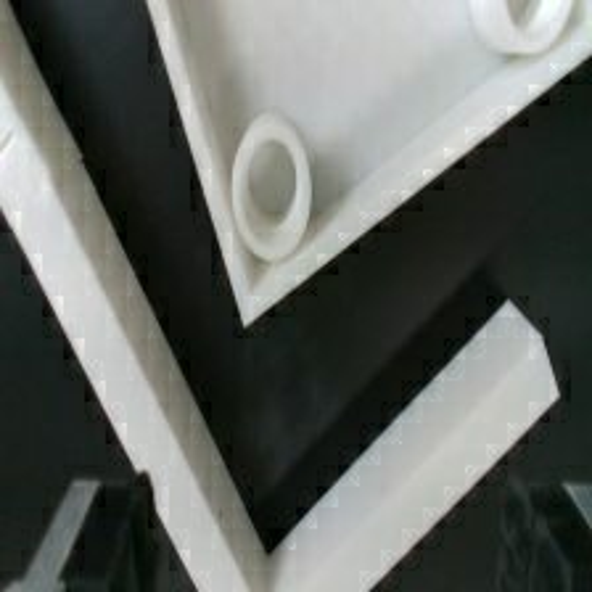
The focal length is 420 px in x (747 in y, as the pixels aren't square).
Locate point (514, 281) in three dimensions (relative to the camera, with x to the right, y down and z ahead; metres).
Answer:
(0.108, -0.003, 0.212)

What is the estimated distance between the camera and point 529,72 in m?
0.167

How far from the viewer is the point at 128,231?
0.200 meters

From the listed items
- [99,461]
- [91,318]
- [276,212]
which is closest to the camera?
[91,318]

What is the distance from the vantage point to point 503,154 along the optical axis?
200 mm

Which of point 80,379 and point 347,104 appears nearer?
point 347,104

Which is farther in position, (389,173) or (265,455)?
(265,455)

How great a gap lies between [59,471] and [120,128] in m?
0.110

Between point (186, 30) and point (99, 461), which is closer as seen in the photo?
point (186, 30)

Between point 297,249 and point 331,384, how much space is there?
5.6 centimetres

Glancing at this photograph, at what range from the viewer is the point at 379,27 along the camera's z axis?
7.38 inches

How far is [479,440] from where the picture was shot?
0.196 m

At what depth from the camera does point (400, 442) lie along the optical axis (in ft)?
0.683

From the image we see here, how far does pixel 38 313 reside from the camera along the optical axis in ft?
0.675

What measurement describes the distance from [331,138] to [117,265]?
104mm

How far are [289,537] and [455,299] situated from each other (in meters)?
0.113

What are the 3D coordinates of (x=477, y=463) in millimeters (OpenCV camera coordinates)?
(83, 46, 198)

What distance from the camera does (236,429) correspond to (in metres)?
0.219

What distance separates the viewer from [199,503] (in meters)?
0.196

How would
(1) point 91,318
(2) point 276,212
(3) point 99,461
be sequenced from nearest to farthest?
(1) point 91,318
(2) point 276,212
(3) point 99,461

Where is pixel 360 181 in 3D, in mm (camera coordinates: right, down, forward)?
(29, -30, 199)

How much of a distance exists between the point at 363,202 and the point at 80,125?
12.9 centimetres

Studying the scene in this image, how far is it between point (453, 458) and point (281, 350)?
8.8 centimetres
